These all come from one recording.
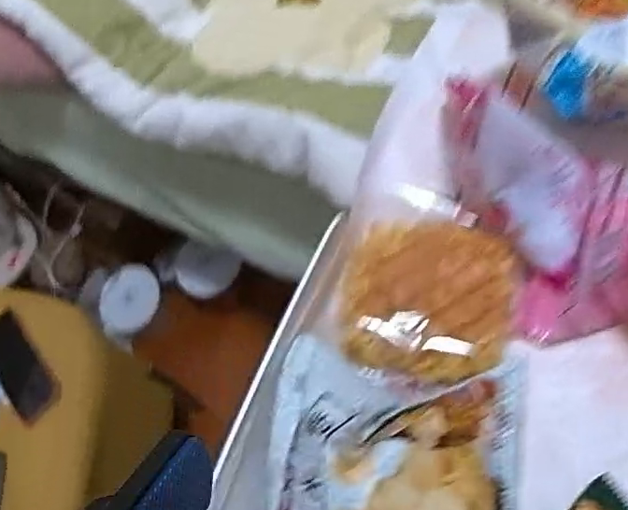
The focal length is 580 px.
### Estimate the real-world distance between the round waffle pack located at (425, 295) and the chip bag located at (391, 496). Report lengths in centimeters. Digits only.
10.6

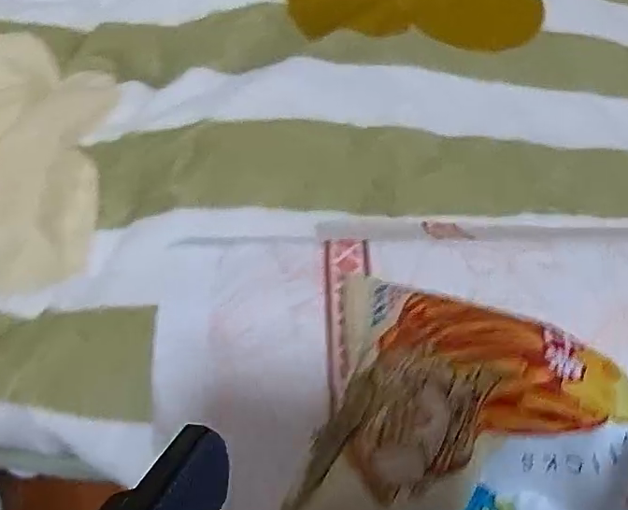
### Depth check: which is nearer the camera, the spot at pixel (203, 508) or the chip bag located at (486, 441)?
spot at pixel (203, 508)

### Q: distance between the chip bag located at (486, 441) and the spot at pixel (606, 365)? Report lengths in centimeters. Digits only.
3.8

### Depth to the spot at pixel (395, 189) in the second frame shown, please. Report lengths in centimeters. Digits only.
40.2

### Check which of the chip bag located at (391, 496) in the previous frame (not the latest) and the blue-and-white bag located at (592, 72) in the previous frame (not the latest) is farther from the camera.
blue-and-white bag

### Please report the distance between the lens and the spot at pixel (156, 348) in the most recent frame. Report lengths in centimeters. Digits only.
20.5

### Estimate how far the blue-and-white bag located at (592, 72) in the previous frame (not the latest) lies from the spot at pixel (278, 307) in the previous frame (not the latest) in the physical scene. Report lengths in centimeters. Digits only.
81.4

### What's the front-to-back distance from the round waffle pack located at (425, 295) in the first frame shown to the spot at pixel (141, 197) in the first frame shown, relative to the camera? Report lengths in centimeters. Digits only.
55.6

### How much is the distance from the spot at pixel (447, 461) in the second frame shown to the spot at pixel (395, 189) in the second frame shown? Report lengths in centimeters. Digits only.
29.3

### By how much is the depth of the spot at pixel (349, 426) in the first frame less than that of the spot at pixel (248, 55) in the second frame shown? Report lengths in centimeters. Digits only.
24.0

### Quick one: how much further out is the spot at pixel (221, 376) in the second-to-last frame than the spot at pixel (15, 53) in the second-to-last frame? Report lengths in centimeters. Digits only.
33.1

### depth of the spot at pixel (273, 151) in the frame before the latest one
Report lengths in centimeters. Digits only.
57.5

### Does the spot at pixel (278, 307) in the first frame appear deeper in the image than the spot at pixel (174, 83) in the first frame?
yep

